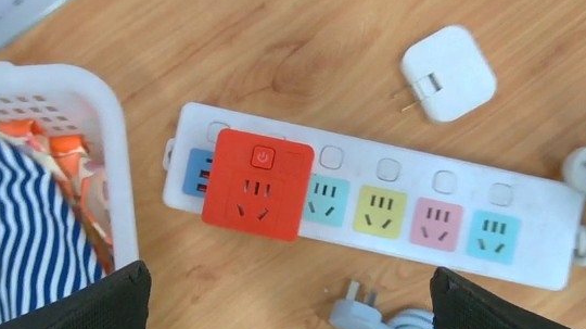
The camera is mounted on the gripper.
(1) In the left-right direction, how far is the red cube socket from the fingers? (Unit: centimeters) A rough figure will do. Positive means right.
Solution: -2
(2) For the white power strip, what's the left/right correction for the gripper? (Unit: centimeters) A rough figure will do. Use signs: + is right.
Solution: 8
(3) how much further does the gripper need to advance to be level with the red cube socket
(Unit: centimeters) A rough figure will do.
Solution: 12
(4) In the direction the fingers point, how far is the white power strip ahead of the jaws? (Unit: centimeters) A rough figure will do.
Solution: 14
